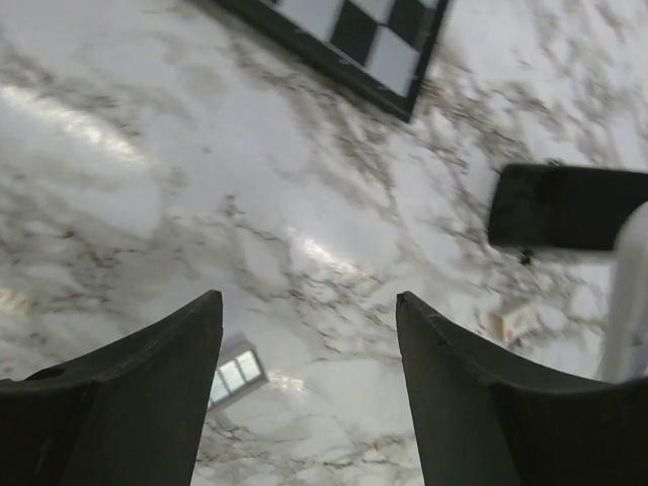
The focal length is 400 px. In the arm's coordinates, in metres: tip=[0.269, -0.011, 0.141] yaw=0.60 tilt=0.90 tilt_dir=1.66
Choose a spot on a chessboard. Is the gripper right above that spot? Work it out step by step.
Chessboard: pixel (372, 45)
Where the gripper would land: (214, 257)
Error right in the picture ≈ 0.106 m
Error up in the picture ≈ 0.143 m
Picture right, in the arm's axes = (cos(yaw), sin(yaw)) = (cos(0.60), sin(0.60)) = (0.825, 0.565)
Picture up, in the arm's axes = (-sin(yaw), cos(yaw)) = (-0.565, 0.825)
Move = error right · picture right + error up · picture up = 0.106 · (0.825, 0.565) + 0.143 · (-0.565, 0.825) = (0.007, 0.178) m
Target = tip + move = (0.269, -0.011) + (0.007, 0.178) = (0.276, 0.167) m
Distance to move = √(0.007² + 0.178²) = 0.178 m
Lined up (within 0.02 m)? 0.178 ≥ 0.02, so no
